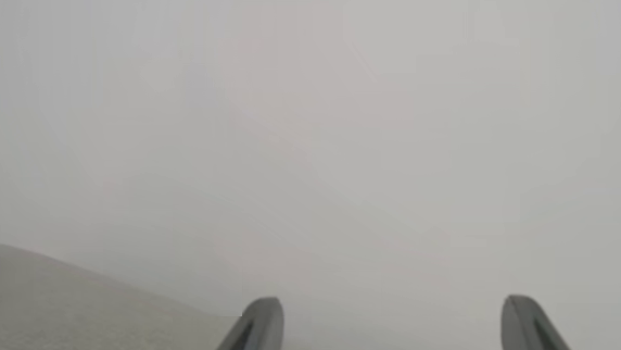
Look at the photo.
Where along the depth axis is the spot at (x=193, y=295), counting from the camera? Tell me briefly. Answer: Relative to the camera, the spot at (x=193, y=295) sits at a depth of 24.0 inches.
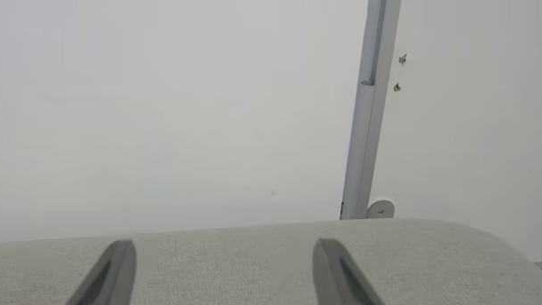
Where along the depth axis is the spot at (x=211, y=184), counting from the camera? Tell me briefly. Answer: Relative to the camera, the spot at (x=211, y=184) sits at a depth of 23.2 inches.
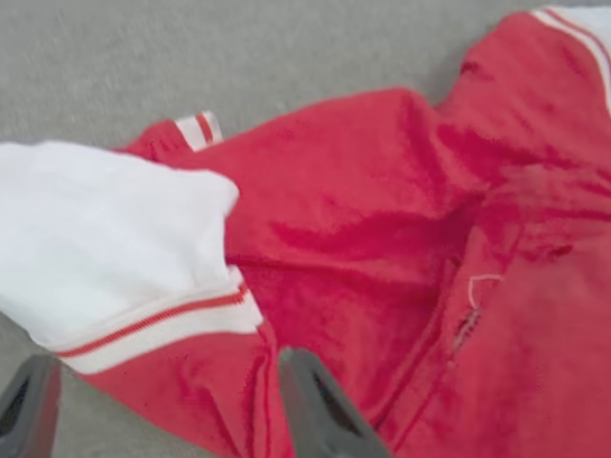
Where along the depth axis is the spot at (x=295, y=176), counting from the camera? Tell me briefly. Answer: Relative to the camera, the spot at (x=295, y=176) sits at a depth of 8.9 inches.
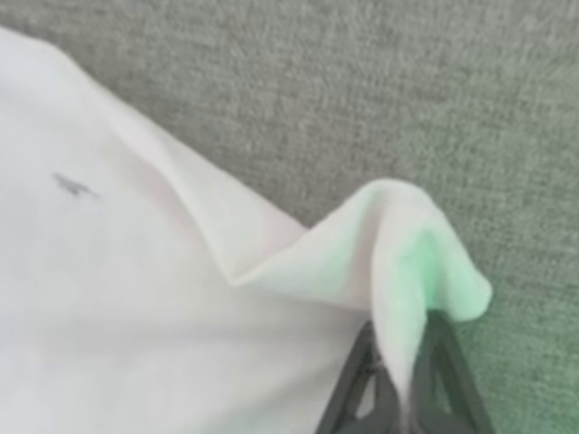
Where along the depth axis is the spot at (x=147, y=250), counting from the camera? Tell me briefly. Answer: Relative to the camera, the spot at (x=147, y=250) sits at a depth of 3.7 inches.
